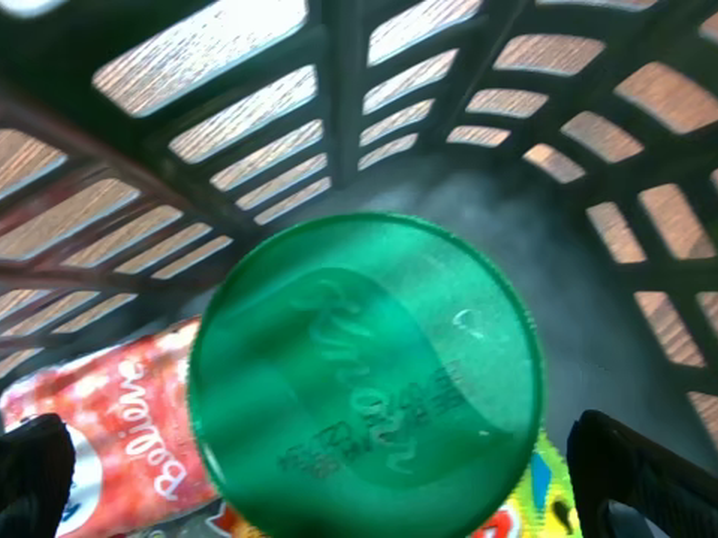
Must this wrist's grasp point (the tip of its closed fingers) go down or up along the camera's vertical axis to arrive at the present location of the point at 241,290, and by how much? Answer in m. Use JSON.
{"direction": "up", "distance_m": 0.030}

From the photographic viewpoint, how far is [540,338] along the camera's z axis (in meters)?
0.179

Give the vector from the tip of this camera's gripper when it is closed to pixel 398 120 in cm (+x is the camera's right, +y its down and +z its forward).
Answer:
(1.8, -7.2, 3.1)

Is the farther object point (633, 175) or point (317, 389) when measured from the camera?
point (633, 175)

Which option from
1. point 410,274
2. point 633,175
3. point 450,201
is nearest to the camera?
point 410,274

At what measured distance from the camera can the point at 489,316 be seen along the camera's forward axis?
8.9cm

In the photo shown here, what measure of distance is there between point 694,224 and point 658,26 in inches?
2.15

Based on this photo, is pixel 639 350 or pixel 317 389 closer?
pixel 317 389

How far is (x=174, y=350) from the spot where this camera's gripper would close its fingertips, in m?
0.066

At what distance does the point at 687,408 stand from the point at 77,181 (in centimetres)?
18.7

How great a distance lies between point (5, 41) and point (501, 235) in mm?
160

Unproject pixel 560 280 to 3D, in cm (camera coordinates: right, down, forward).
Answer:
(7.1, 0.4, 17.7)

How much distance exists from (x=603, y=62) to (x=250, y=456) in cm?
10.6

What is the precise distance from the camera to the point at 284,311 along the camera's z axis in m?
0.086

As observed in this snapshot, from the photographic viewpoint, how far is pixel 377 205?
17.4 cm

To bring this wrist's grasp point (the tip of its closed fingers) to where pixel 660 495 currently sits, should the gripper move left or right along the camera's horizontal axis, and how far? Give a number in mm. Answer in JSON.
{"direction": "right", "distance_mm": 51}

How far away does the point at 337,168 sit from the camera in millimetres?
139

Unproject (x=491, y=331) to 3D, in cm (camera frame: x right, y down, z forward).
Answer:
(2.3, 1.1, 8.9)

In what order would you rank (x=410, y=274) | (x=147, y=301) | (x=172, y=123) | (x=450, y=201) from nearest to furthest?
(x=172, y=123), (x=410, y=274), (x=147, y=301), (x=450, y=201)

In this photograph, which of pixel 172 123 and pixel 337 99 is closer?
pixel 172 123

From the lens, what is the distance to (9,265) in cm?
8.1

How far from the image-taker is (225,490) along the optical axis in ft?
0.281

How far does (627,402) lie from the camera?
17.7 centimetres

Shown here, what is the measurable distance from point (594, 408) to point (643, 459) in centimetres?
10.9

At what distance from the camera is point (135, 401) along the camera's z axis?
139 millimetres

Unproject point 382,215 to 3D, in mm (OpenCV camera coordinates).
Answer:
(4, -10, 90)

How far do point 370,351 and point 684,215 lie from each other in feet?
0.303
